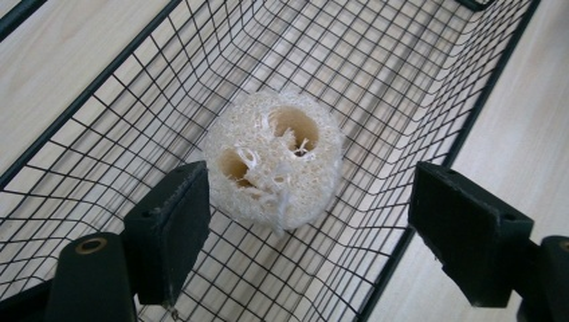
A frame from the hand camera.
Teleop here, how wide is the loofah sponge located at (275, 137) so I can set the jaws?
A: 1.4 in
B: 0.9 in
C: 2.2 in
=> C
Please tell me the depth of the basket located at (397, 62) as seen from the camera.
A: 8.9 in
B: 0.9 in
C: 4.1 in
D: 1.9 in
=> A
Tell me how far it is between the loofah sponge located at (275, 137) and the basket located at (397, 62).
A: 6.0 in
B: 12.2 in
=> A
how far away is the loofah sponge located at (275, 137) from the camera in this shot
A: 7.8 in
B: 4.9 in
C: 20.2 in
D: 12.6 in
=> B
